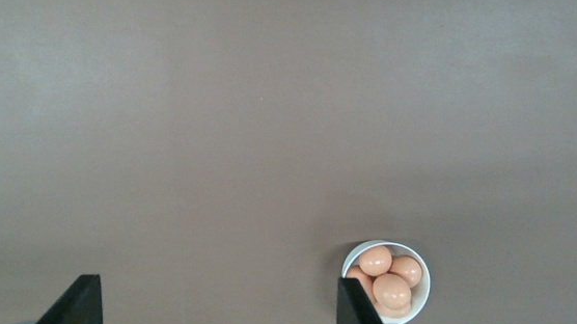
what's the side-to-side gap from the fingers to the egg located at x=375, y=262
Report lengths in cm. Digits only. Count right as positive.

+17.8

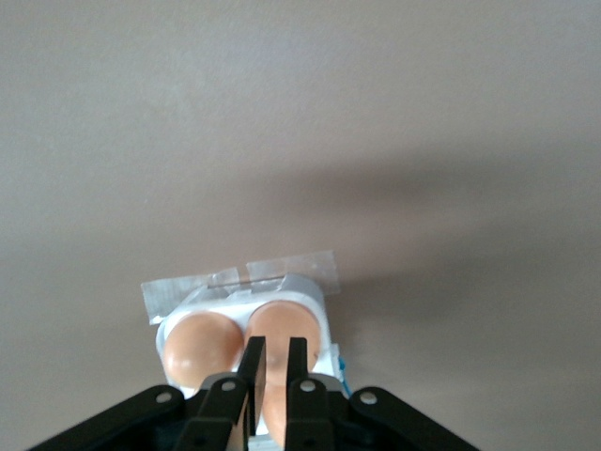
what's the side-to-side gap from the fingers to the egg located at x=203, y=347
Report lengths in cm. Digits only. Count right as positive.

-3.8

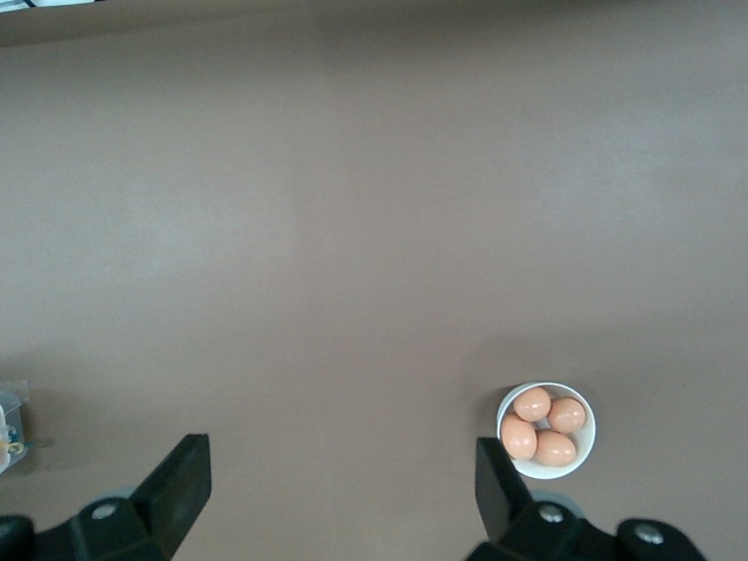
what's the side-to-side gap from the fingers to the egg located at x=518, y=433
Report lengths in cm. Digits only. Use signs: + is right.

+18.2

